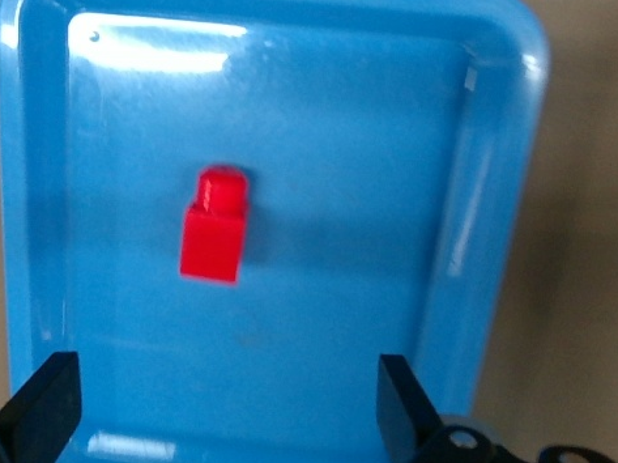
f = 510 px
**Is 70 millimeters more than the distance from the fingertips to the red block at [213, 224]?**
no

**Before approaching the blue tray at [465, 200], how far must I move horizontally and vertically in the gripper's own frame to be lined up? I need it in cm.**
right by 11.9 centimeters, then up by 4.9 centimeters

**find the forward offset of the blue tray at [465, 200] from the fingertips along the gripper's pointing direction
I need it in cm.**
10.9 centimeters

